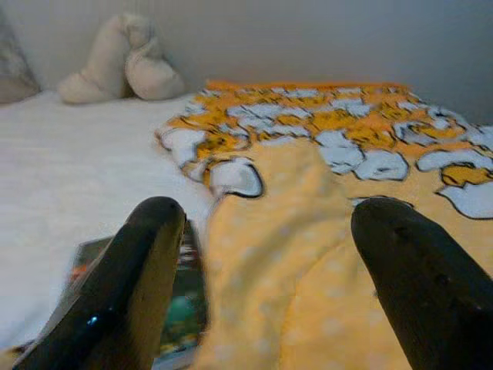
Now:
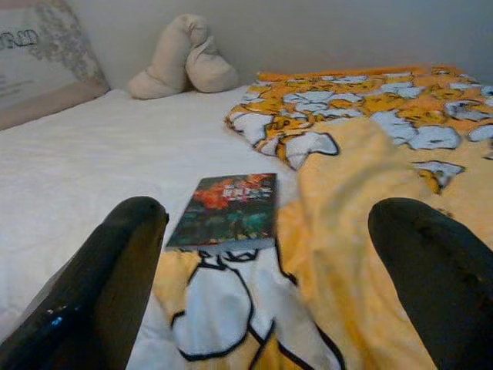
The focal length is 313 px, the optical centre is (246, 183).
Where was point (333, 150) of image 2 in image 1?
[256, 190]
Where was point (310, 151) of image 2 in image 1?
[226, 191]
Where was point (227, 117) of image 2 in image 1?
[157, 132]
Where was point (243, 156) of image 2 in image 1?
[165, 182]
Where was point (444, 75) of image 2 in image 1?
[394, 93]
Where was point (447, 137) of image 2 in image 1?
[396, 165]
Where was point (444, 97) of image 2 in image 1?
[393, 117]
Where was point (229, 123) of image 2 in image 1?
[159, 139]
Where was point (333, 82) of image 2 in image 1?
[283, 96]
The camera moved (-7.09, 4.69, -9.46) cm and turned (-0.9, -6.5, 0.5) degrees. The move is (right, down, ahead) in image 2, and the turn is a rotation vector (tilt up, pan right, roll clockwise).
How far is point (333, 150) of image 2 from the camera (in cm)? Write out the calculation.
Same point in image 1: (256, 190)
Lens distortion: small
Without the rotation = (256, 190) rotated by (0.9, 6.5, -0.5) degrees = (292, 185)
Parallax in x = 292 − 333 = -41 px
Pixels from centre = 292 − 246 = 46 px
Depth = (focal length × move right − pixels from centre × move ahead) ÷ parallax = (313 × (-7.09) − 46 × (-9.46)) ÷ (-41) = (-2219.17 − (-435.16)) ÷ (-41) = -1784.01 ÷ (-41) = 43.5 cm
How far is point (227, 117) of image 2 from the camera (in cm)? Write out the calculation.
Same point in image 1: (157, 132)
Lens distortion: small
Without the rotation = (157, 132) rotated by (0.9, 6.5, -0.5) degrees = (194, 129)
Parallax in x = 194 − 227 = -33 px
Pixels from centre = 194 − 246 = -52 px
Depth = (focal length × move right − pixels from centre × move ahead) ÷ parallax = (313 × (-7.09) − (-52) × (-9.46)) ÷ (-33) = (-2219.17 − 491.92) ÷ (-33) = -2711.09 ÷ (-33) = 82.2 cm
